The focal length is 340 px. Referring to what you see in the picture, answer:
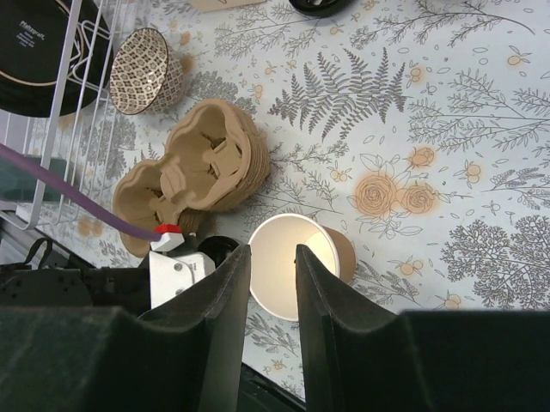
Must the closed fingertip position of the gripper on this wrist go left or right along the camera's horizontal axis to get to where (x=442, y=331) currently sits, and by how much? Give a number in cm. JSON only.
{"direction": "right", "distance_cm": 1.8}

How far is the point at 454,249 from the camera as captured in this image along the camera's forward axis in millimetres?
300

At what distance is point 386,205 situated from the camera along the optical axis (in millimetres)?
332

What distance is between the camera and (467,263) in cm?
29.4

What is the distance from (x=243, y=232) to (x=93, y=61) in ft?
1.22

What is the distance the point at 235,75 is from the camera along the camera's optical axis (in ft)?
1.43

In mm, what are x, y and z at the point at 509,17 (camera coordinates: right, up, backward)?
(202, 166, -288)

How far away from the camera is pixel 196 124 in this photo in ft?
1.20

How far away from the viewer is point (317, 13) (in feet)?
1.20

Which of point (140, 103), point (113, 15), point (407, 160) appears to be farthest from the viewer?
point (113, 15)

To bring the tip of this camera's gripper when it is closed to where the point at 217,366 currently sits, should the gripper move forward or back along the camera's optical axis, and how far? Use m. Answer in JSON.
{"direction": "back", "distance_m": 0.078}

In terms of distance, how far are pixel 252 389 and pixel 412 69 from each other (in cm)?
39.4

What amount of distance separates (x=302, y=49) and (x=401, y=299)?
0.966 ft

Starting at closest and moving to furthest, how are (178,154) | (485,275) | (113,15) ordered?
(485,275)
(178,154)
(113,15)

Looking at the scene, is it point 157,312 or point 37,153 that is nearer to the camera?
point 157,312

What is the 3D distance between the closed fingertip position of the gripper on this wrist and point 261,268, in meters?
0.17

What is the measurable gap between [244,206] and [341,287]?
32.7cm

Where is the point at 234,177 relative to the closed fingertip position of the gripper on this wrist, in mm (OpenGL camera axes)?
(-39, 51, -182)

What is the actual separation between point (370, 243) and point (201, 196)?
0.19 meters

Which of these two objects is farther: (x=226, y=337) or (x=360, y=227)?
(x=360, y=227)

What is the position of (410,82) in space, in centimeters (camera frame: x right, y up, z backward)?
(13.2, 12.4, -32.7)

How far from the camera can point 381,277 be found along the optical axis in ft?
1.08

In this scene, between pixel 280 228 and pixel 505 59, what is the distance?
0.801ft

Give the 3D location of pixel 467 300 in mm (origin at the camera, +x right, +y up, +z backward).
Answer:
(168, -80, -293)

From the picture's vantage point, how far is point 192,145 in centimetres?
39.1

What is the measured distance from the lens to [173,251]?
26.4 cm
